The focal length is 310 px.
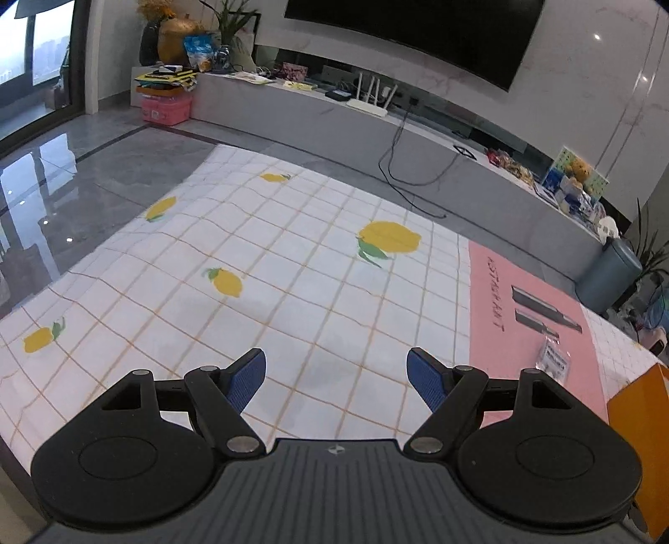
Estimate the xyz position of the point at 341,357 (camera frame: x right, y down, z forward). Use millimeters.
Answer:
(5, 71, 279)

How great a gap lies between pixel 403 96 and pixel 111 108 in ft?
6.400

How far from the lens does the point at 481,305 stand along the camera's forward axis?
38.6 cm

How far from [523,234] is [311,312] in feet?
4.774

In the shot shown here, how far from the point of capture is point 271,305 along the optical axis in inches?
11.74

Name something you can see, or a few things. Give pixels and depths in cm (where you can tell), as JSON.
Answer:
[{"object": "grey bin", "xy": [608, 274]}, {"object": "white lemon-print cloth", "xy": [251, 260], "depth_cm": 33.4}, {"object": "packet", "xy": [554, 360], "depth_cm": 32.6}]

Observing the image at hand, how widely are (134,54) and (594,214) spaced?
3.093 metres

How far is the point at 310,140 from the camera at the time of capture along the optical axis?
142.2 cm

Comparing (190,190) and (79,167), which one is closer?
(190,190)

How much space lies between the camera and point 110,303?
24.2cm

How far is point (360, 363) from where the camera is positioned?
281mm

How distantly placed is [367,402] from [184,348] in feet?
0.537

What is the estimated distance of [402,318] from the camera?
0.332 m

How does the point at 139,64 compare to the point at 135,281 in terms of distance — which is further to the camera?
the point at 139,64

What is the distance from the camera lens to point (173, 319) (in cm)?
25.6

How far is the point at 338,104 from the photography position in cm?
127.1

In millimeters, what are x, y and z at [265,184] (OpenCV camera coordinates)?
(-104, -142, 442)

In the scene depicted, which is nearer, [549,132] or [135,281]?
[135,281]
